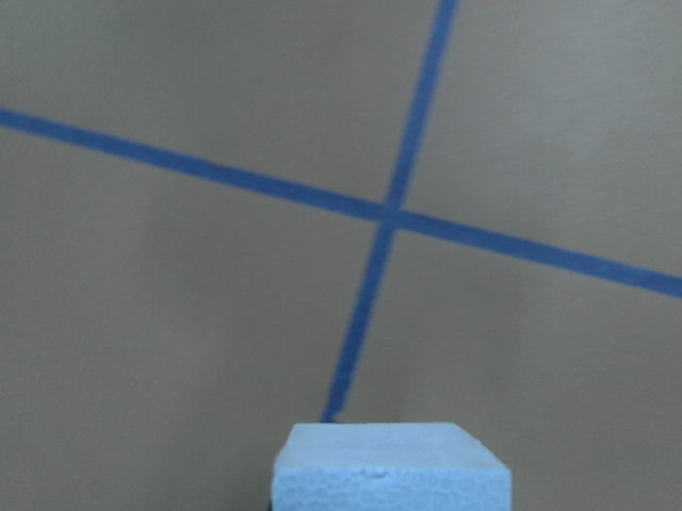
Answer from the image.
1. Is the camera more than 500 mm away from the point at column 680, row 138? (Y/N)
N
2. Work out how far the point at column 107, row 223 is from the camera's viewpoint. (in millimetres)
about 292 mm
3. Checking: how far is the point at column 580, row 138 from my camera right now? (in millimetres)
about 279 mm
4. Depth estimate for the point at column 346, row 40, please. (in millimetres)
about 297 mm
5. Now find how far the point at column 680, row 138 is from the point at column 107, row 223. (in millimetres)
about 332 mm
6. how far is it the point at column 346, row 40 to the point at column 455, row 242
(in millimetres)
about 138 mm
